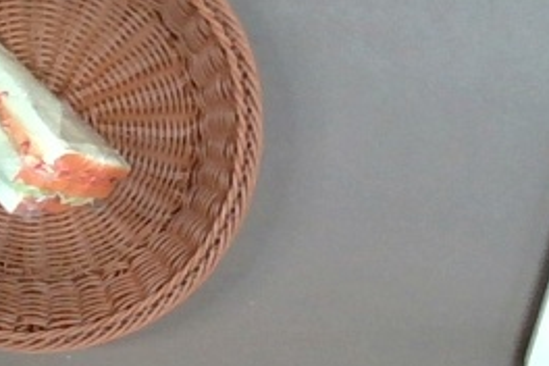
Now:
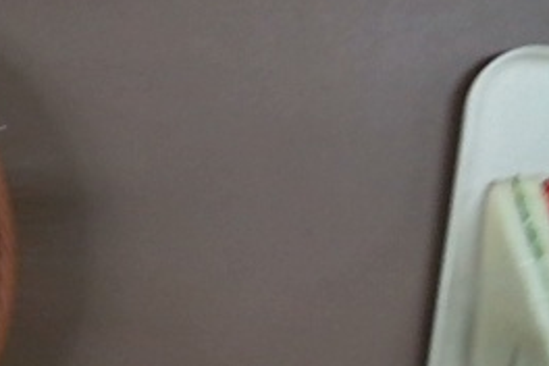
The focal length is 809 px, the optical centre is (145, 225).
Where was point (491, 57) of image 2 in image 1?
out of view
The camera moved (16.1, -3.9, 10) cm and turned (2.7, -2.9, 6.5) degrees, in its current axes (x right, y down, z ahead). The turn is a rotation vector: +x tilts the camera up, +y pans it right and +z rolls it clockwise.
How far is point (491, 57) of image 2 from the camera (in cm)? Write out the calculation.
In image 1: out of view, so can't triangulate
Depth ~ 44.0 cm
